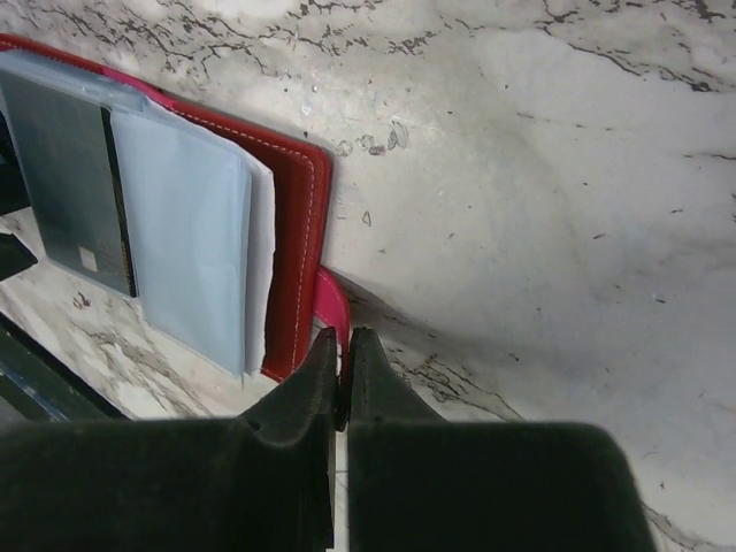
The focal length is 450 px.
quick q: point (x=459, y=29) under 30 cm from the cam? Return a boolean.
True

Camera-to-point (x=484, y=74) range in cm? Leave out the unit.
11

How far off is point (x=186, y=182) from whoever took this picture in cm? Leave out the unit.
14

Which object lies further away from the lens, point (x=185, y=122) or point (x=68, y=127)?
point (x=68, y=127)

